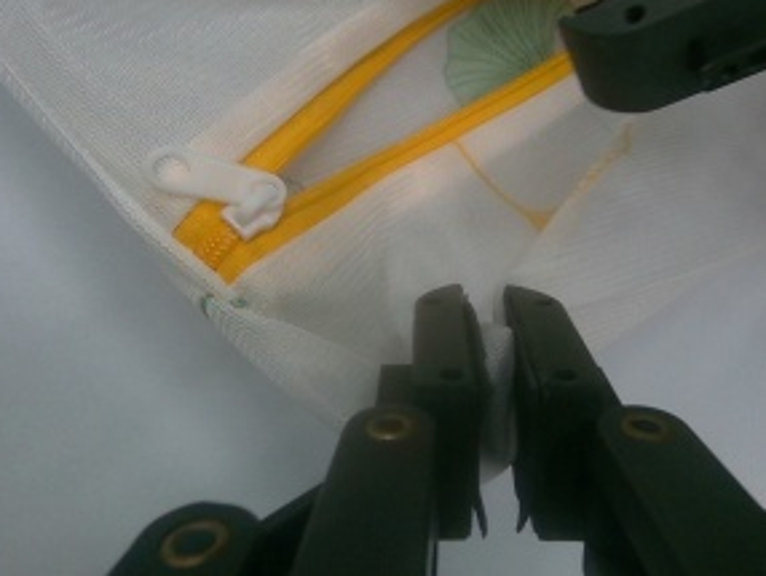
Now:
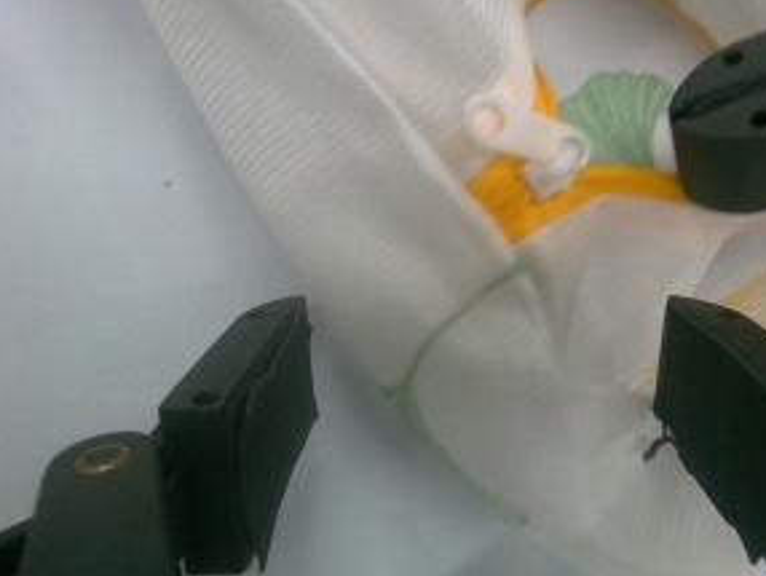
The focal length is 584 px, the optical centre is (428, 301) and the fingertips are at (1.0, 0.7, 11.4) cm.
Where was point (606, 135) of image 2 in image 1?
[505, 50]
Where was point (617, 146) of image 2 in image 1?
[516, 58]
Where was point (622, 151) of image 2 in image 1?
[521, 62]
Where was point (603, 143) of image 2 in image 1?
[502, 58]
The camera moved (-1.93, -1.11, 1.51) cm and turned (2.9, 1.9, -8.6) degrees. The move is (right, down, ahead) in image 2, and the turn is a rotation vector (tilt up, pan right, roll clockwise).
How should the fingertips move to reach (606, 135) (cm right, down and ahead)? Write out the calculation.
Match in image 1: (505, 50)
Lens distortion: small
With the camera's turn undone = (505, 50) rotated by (-2.9, -1.9, 8.6) degrees = (518, 98)
Disparity in x = 518 - 606 = -88 px
Pixels from centre = 518 - 428 = 90 px
Depth = (focal length * move right - pixels from centre * move ahead) / disparity = (584 * (-1.93) - 90 * 1.51) / (-88) = (-1127.12 - 135.9) / (-88) = -1263.02 / (-88) = 14.4 cm
Right of the camera = (x - centre x) * depth / focal length = (606 - 428) * 14.4 / 584 = 4.4 cm
Down from the camera = (y - centre y) * depth / focal length = (135 - 301) * 14.4 / 584 = -4.1 cm
Offset = (right, down, depth) - fingertips = (4.4, -4.1, 14.4) - (1.0, 0.7, 11.4) = (3.4, -4.8, 3.0) cm
Between the fingers? no
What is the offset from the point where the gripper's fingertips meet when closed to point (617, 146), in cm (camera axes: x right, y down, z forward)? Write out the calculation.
Match in image 1: (516, 58)
Lens distortion: small
With the camera's turn undone = (516, 58) rotated by (-2.9, -1.9, 8.6) degrees = (527, 107)
Disparity in x = 527 - 617 = -90 px
Pixels from centre = 527 - 428 = 99 px
Depth = (focal length * move right - pixels from centre * move ahead) / disparity = (584 * (-1.93) - 99 * 1.51) / (-90) = (-1127.12 - 149.49) / (-90) = -1276.61 / (-90) = 14.2 cm
Right of the camera = (x - centre x) * depth / focal length = (617 - 428) * 14.2 / 584 = 4.6 cm
Down from the camera = (y - centre y) * depth / focal length = (146 - 301) * 14.2 / 584 = -3.8 cm
Offset = (right, down, depth) - fingertips = (4.6, -3.8, 14.2) - (1.0, 0.7, 11.4) = (3.6, -4.5, 2.8) cm
Between the fingers? no
